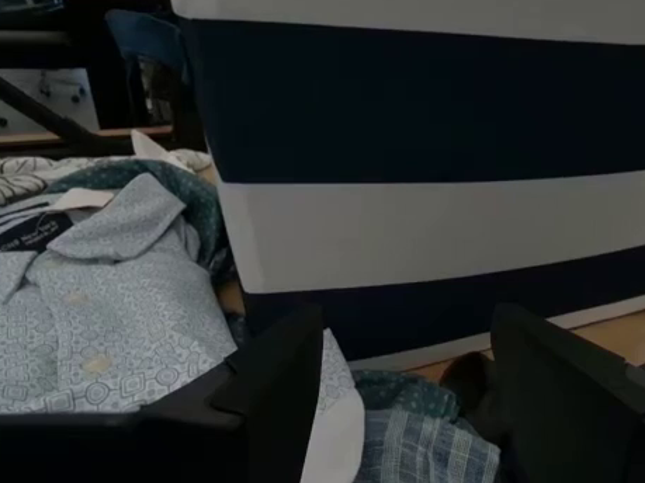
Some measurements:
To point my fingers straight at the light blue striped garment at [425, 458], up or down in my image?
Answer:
down
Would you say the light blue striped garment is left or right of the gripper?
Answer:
right
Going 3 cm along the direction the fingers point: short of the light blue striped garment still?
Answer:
yes
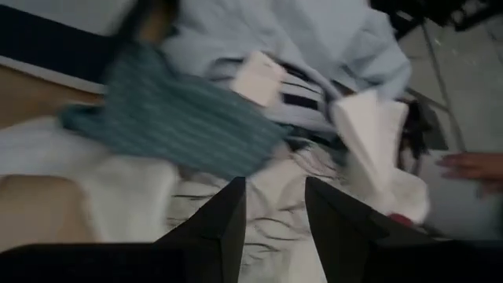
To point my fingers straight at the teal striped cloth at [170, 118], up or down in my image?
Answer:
up
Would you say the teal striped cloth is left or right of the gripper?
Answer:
left
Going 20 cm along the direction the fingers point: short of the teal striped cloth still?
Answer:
no
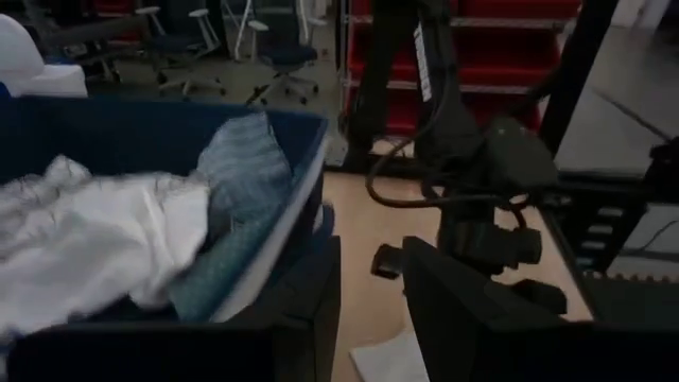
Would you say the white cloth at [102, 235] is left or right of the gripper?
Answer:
left
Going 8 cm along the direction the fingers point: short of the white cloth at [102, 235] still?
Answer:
yes
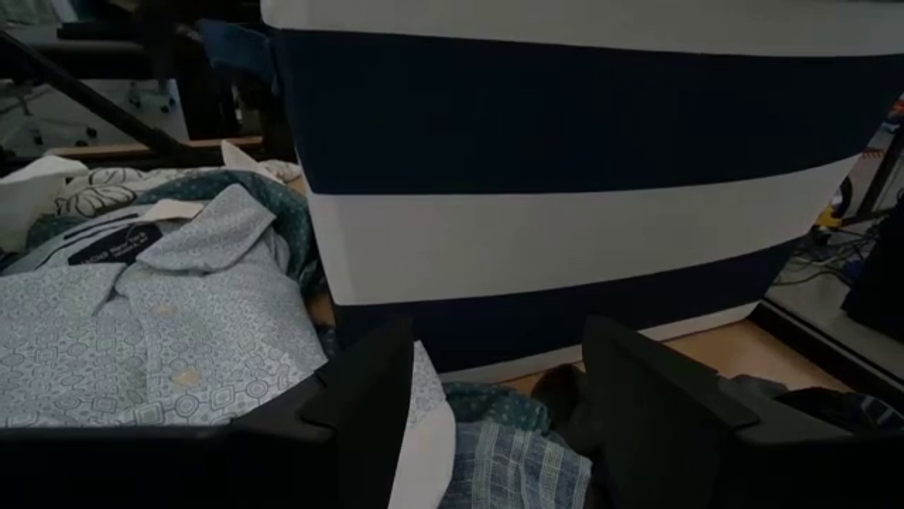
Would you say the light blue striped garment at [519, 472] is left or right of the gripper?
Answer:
right
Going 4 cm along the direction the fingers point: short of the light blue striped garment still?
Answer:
yes
